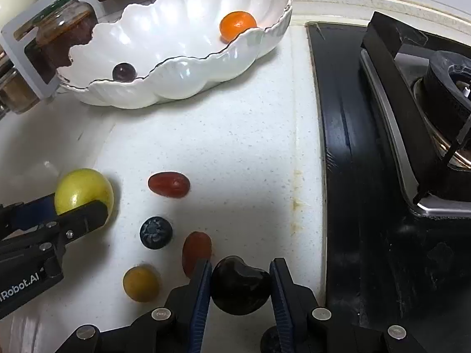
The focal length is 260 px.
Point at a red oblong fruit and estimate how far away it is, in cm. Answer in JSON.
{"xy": [198, 243], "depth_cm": 14.9}
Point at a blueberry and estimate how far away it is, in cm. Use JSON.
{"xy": [156, 230], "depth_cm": 15.8}
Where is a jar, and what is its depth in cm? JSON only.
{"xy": [66, 24], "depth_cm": 23.4}
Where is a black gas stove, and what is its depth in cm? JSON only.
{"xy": [447, 163], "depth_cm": 10.4}
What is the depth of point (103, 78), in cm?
26.9
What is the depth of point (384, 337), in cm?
6.1
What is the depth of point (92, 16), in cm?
26.4
